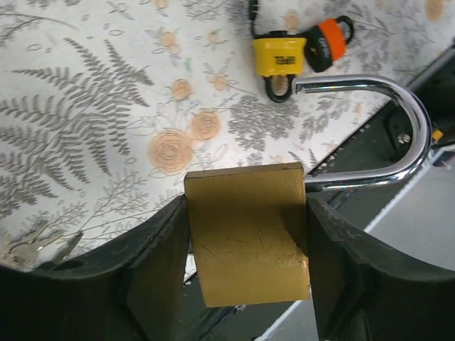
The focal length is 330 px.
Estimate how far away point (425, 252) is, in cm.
51.5
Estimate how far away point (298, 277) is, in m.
0.145
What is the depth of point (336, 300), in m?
0.093
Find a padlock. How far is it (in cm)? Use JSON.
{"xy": [328, 41], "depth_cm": 33.4}
